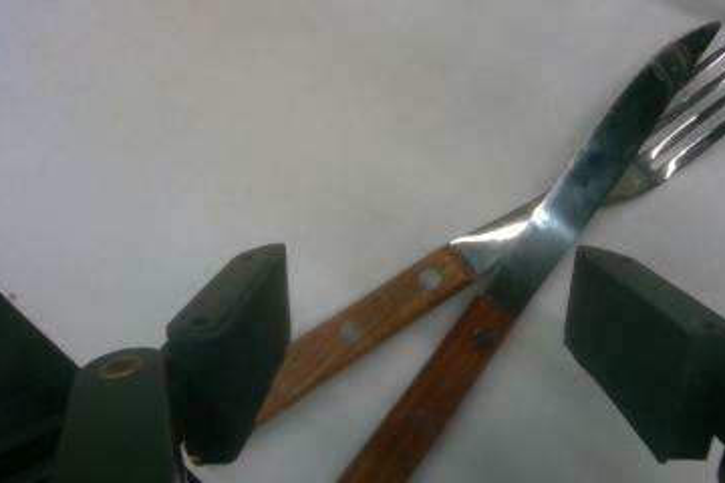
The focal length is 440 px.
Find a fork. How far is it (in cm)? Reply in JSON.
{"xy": [361, 327], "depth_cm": 12.7}
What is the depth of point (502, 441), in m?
0.125
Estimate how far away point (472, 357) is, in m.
0.122
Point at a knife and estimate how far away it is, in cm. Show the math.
Location: (389, 457)
Edges: (512, 241), (551, 269)
Apparent size = √((551 − 512)² + (269 − 241)²) = 48 px
Physical size ≈ 1.4 cm
Depth = focal length × physical size / apparent size = 440 × 1.4 / 48 = 12.8 cm
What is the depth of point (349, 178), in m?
0.149
